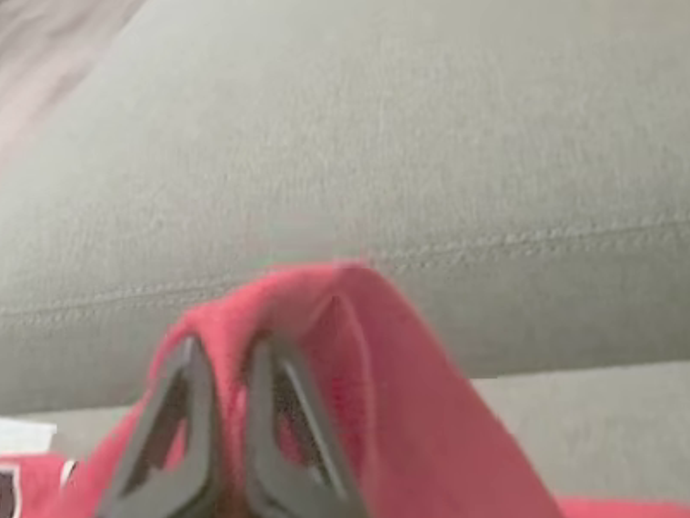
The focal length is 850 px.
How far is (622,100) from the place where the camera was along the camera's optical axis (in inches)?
18.49

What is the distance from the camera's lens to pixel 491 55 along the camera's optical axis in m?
0.533

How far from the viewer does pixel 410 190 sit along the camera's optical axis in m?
0.451

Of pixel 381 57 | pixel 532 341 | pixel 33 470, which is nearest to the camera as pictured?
pixel 33 470

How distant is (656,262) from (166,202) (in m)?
0.262

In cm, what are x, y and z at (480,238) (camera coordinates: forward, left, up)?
(42.8, -6.5, 1.0)

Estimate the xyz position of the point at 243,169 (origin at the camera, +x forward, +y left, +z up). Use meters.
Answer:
(0.497, 0.060, 0.052)

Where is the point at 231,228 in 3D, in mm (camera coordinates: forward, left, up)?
(465, 63, 17)

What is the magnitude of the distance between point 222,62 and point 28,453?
0.410 metres

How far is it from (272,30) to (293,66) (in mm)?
93

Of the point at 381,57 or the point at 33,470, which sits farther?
the point at 381,57

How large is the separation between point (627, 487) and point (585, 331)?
18.5cm

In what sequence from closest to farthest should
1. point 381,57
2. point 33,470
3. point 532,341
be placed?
point 33,470
point 532,341
point 381,57

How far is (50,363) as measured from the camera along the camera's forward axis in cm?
46.9

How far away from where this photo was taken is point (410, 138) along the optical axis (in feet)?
1.570

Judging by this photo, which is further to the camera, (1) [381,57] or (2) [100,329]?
(1) [381,57]

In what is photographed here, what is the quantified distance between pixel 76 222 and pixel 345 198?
169 mm

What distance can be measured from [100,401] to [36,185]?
0.174 metres

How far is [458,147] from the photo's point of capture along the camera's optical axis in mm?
464

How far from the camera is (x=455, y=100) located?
0.497m

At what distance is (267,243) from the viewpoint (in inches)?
17.82

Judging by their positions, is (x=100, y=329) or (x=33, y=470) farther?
(x=100, y=329)

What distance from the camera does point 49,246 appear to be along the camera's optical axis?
0.495 m
